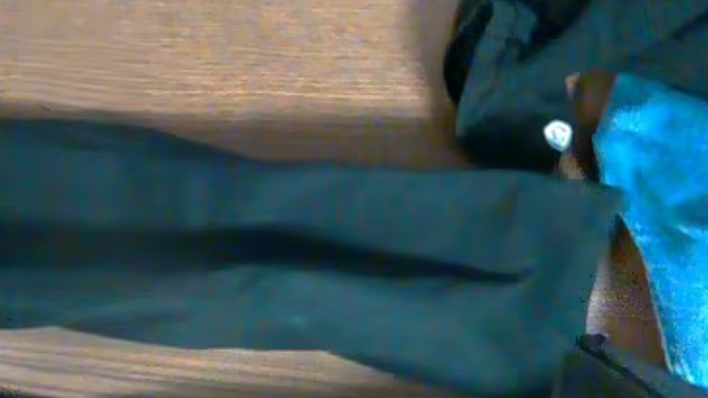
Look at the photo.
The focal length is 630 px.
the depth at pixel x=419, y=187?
36.8 centimetres
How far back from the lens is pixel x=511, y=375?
38.9 centimetres
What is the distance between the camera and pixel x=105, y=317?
37.1 centimetres
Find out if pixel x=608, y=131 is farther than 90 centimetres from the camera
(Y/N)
N
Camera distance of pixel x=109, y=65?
39.0 centimetres
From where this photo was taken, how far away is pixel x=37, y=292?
36.5 centimetres
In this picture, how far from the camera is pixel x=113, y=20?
39.1 centimetres
